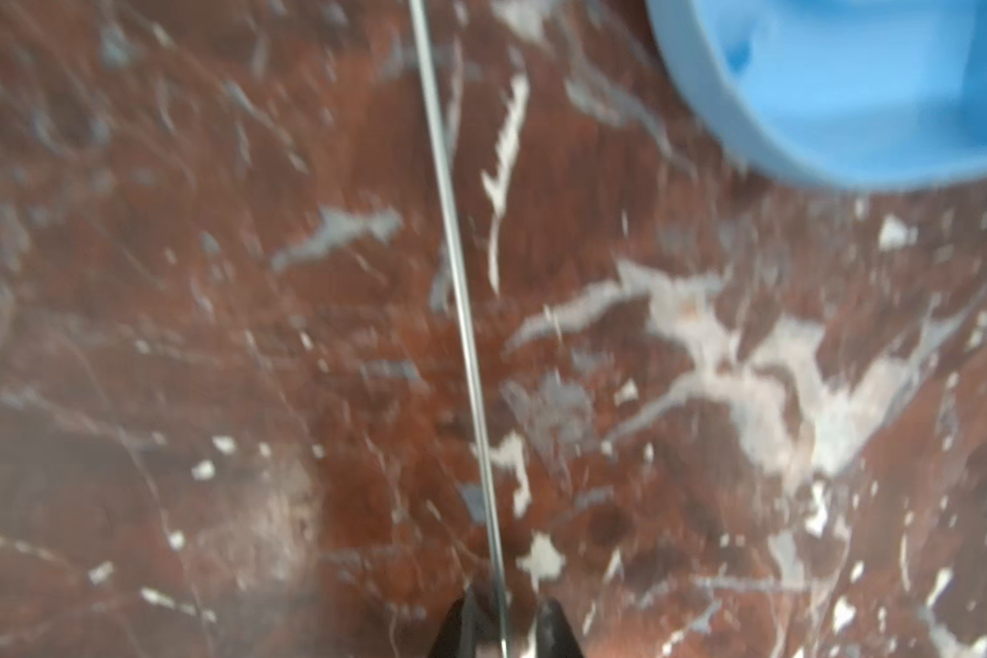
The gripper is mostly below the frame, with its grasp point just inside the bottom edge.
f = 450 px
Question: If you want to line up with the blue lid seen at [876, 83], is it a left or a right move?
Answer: Right.

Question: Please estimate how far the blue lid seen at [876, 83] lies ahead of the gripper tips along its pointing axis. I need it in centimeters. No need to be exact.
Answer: About 3 cm.

